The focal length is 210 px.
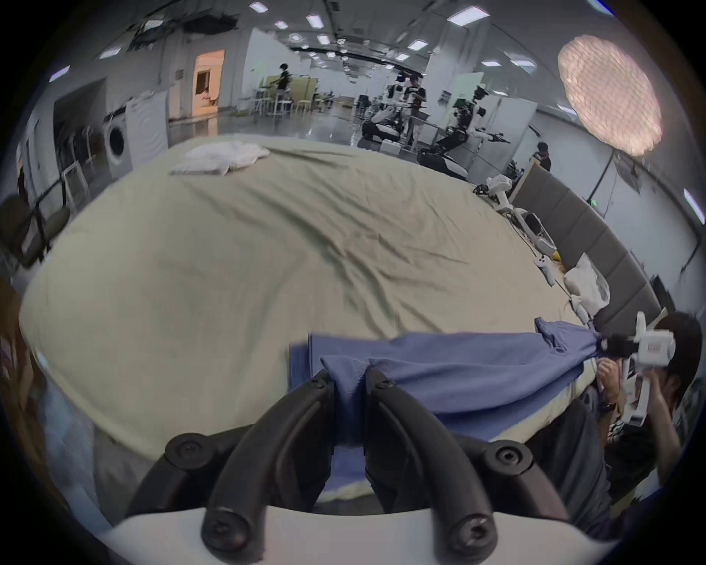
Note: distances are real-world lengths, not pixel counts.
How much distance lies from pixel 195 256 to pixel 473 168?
159.08 inches

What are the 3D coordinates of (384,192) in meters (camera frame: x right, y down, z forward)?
(0.087, -0.253, 0.542)

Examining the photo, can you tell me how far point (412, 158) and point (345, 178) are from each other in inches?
132.10

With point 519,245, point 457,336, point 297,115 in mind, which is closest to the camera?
point 457,336

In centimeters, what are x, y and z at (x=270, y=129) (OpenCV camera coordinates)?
(-147.9, -275.3, 287.7)

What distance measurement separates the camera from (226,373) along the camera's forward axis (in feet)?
0.574

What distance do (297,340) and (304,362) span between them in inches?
1.13

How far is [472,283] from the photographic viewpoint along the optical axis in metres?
0.376

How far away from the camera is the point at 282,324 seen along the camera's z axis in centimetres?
22.9

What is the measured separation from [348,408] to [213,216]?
1.287ft

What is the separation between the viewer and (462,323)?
0.297 metres

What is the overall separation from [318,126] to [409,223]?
15.245ft

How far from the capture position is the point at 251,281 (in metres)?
0.254

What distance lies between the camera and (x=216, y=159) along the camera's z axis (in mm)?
447

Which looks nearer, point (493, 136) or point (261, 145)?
point (261, 145)

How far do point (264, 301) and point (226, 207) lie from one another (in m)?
0.243

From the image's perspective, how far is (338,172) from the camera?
569 mm

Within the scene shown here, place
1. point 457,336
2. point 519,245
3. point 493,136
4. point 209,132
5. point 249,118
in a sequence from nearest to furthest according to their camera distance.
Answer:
1. point 457,336
2. point 519,245
3. point 493,136
4. point 209,132
5. point 249,118

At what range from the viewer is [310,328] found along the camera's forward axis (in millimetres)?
234

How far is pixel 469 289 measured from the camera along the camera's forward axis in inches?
14.15

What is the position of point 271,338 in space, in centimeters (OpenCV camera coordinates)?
(-9.1, 6.1, 21.4)

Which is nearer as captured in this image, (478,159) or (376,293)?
(376,293)
